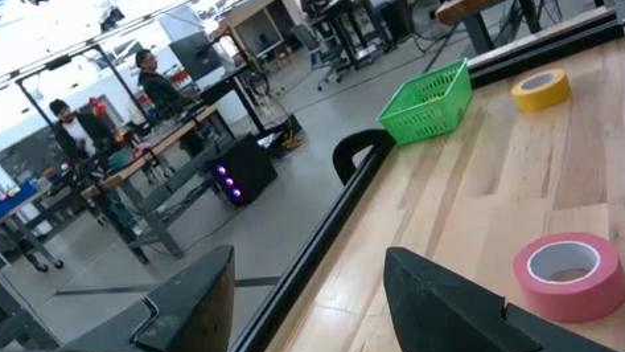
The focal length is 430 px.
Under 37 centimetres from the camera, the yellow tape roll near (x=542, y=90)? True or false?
false
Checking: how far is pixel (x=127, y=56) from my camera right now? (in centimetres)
422.7 centimetres
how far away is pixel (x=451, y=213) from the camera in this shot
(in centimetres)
43.9 centimetres
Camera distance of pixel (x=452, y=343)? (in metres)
0.075 metres
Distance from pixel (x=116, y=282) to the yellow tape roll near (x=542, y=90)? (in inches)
136.5 inches
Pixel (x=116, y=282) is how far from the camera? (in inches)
129.6 inches
